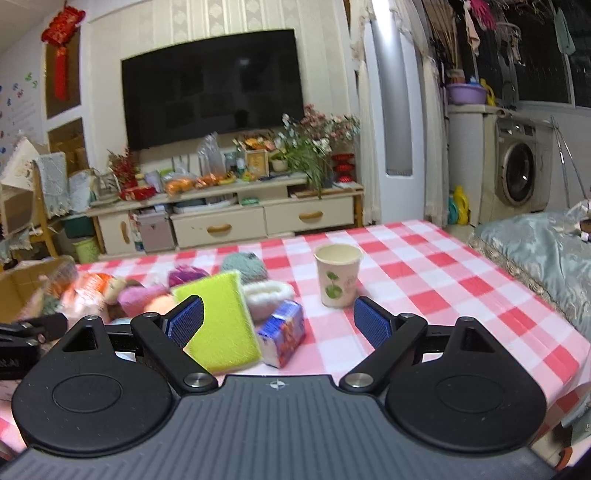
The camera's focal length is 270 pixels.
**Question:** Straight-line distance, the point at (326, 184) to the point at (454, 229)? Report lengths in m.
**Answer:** Around 0.89 metres

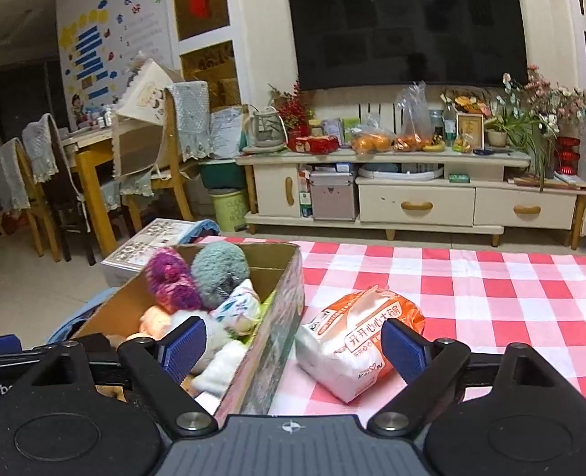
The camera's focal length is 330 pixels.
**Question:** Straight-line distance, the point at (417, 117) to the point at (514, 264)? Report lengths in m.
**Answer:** Around 1.00 metres

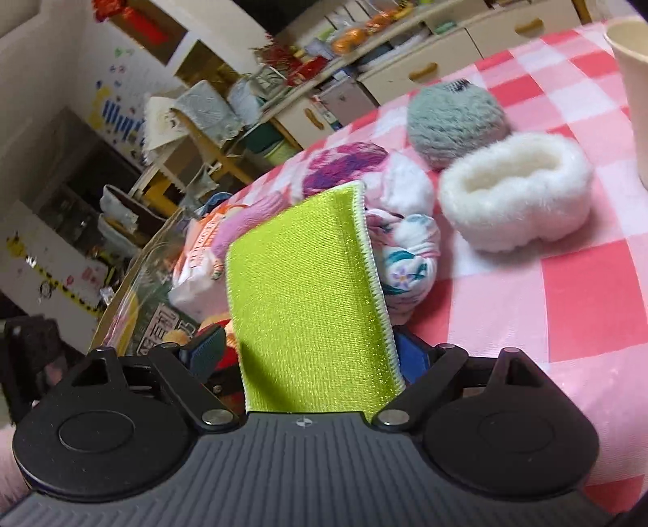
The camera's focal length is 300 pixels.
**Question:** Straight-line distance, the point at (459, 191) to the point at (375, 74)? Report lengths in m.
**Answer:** Around 1.19 metres

